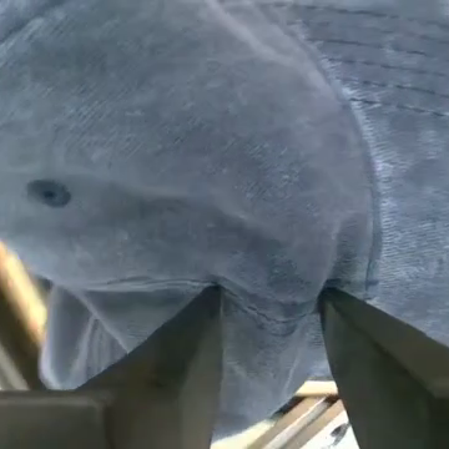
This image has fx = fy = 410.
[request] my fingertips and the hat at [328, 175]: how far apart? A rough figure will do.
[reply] about 4cm
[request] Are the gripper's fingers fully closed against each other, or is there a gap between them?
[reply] There's a gap between them
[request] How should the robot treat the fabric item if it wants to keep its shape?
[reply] Grip gently, avoid crushing it
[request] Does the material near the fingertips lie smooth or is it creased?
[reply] It is creased and bunched up near the fingertips.
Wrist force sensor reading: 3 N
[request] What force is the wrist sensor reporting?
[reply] 3 N
